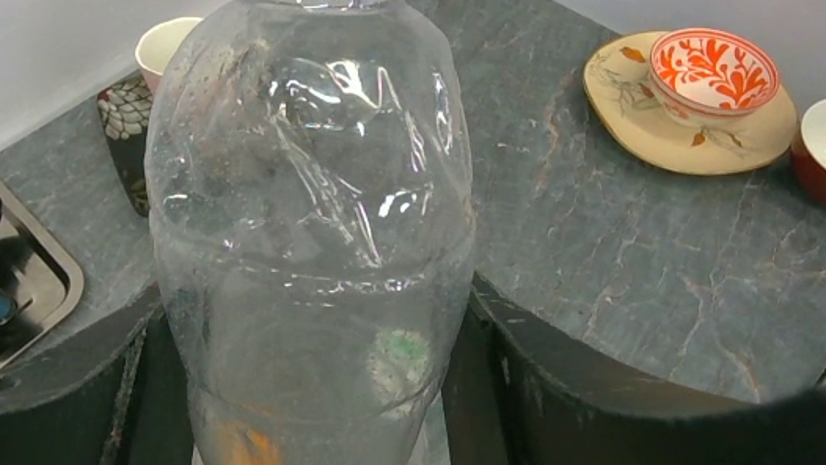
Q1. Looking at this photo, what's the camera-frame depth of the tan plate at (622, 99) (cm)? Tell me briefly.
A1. 63.6 cm.

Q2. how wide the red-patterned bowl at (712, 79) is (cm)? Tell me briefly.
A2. The red-patterned bowl at (712, 79): about 11.6 cm.

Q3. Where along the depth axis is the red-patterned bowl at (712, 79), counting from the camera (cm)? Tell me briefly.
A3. 61.6 cm.

